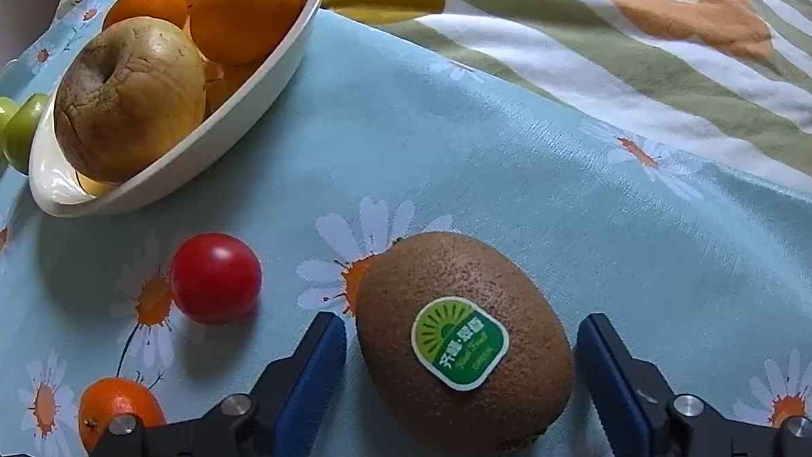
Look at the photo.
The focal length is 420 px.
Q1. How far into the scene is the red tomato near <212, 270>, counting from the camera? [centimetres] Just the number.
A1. 11.4

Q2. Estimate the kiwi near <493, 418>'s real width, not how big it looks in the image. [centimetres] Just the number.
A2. 4.7

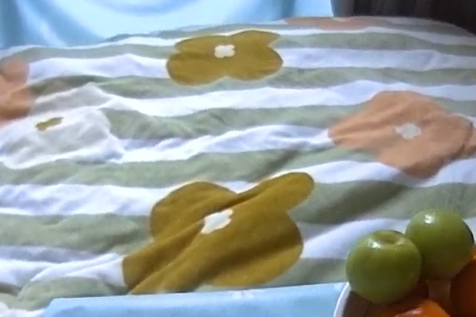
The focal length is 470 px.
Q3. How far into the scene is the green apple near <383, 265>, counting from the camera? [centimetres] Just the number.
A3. 31.8

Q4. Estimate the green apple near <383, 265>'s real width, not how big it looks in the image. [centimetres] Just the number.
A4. 5.2

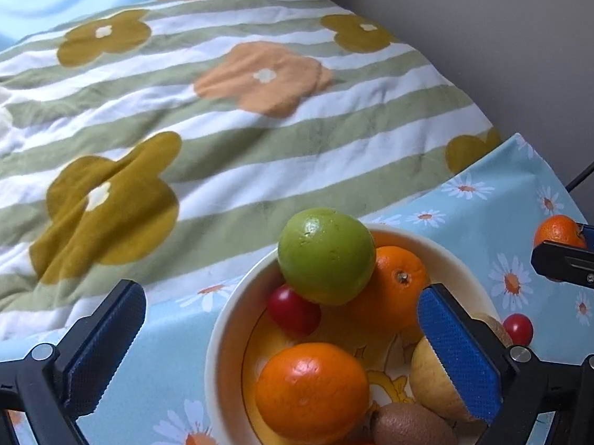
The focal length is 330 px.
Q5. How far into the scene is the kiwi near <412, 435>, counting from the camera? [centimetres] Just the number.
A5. 12.5

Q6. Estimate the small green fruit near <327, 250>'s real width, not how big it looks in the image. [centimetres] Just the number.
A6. 5.4

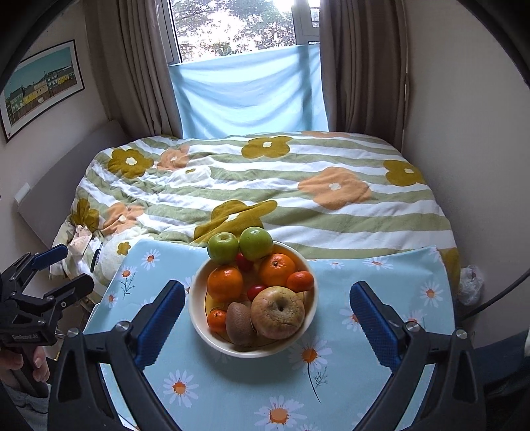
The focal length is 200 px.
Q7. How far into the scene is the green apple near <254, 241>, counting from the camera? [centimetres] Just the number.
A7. 31.0

